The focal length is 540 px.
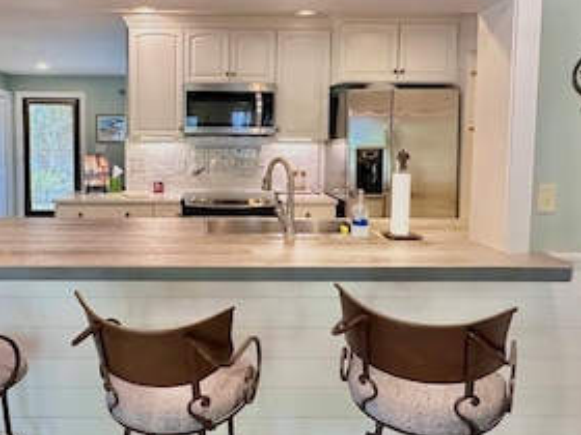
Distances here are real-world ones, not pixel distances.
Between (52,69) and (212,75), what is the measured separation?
4416mm

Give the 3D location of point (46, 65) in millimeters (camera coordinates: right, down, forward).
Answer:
(-3483, -2172, 7101)

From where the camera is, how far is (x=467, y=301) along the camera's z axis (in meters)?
2.42

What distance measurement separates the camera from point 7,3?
7.23ft

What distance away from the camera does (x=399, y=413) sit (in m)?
1.77

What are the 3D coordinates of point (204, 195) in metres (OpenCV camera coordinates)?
(-0.78, -0.20, 4.61)

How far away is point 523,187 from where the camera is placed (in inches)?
96.6

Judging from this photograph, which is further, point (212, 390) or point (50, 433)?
point (50, 433)

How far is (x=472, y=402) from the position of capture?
172 centimetres

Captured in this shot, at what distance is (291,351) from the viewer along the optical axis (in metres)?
2.32

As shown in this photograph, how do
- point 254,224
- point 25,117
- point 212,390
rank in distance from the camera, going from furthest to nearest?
point 25,117 → point 254,224 → point 212,390

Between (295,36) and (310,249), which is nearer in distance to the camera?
(310,249)

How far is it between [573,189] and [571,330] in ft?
1.97

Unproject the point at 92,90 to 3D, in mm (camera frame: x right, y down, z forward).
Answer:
(-3168, -2030, 8043)

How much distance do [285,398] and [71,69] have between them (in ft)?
22.4

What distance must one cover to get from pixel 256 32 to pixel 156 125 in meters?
1.13

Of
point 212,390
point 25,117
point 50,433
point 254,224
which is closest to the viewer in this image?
point 212,390

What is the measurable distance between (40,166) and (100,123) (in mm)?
1302

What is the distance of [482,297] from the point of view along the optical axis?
7.94 feet

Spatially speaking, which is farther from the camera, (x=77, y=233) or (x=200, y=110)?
(x=200, y=110)

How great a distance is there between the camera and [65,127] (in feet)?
27.1

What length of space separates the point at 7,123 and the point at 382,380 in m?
7.85

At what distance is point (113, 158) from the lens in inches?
325
